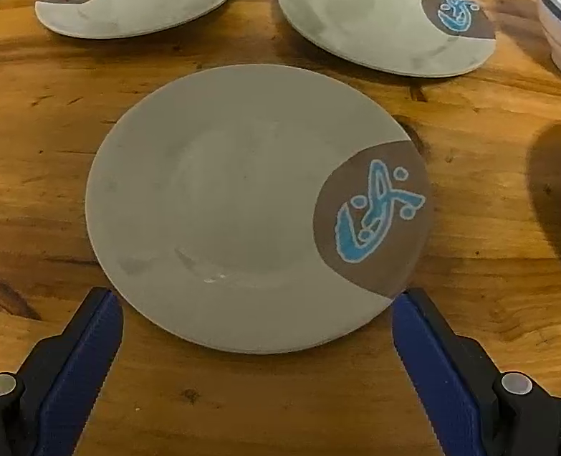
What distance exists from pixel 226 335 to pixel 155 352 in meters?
0.030

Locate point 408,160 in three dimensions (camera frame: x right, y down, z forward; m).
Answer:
(0.059, -0.030, 0.196)

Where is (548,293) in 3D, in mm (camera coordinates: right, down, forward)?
(126, 34, 178)

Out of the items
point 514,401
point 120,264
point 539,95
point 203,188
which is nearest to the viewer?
point 514,401

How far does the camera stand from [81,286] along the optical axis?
16.9cm

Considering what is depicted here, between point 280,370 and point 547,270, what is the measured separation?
13.4cm

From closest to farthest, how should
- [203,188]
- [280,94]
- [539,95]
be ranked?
1. [203,188]
2. [280,94]
3. [539,95]

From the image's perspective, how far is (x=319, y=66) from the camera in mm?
246

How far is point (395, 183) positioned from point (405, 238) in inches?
1.13

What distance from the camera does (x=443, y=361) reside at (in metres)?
0.082

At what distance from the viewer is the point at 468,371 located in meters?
0.078

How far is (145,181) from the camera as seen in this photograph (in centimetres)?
18.7

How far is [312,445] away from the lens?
14.5cm

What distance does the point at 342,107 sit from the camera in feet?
0.700

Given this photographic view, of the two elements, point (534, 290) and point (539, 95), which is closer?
point (534, 290)

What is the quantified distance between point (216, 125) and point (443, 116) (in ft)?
0.417

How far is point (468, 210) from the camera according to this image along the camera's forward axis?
0.199 m

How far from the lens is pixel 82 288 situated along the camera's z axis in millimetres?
168

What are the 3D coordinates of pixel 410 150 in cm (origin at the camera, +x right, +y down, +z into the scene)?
(6.1, -3.5, 19.8)

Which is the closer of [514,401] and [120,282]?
[514,401]

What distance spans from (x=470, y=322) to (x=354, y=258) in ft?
0.189

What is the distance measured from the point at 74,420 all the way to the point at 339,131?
174 millimetres

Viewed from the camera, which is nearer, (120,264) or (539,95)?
(120,264)
